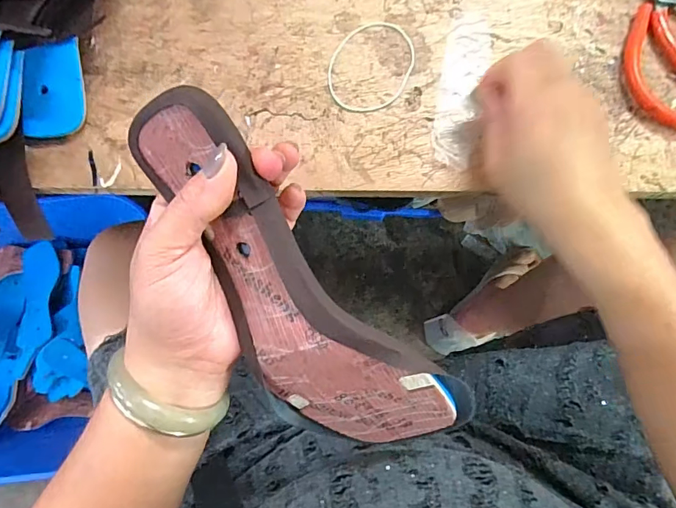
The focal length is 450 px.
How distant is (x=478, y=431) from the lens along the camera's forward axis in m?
0.372

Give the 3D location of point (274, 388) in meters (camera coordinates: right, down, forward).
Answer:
(-0.035, 0.075, 0.253)

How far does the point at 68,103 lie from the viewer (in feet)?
1.097

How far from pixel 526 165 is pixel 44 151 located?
33.9 centimetres

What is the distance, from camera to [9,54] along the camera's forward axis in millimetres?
297

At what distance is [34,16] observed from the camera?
29.3 cm

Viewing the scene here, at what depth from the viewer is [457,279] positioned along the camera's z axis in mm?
1002

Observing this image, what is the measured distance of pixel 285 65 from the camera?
34.9 cm

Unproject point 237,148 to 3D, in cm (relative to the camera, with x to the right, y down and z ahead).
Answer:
(-4.8, -5.0, 21.2)

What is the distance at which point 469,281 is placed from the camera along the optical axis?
996 millimetres

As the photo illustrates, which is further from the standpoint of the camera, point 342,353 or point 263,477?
point 263,477

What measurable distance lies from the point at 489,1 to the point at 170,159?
0.947 feet

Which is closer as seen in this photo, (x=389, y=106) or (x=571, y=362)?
(x=389, y=106)

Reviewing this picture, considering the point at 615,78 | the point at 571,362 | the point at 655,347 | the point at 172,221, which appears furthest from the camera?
the point at 571,362

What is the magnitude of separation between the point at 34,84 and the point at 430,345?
0.844m

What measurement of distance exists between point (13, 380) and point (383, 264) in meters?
0.810

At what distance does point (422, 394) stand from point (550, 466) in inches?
7.54

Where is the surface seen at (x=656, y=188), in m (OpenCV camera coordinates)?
(0.223, -0.046, 0.317)

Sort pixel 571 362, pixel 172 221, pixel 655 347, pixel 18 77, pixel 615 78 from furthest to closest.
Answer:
pixel 571 362
pixel 615 78
pixel 18 77
pixel 655 347
pixel 172 221

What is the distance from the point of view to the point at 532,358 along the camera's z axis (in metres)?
0.443

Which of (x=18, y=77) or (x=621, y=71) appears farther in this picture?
(x=621, y=71)

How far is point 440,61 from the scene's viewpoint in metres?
0.346

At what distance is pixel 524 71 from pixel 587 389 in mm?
302
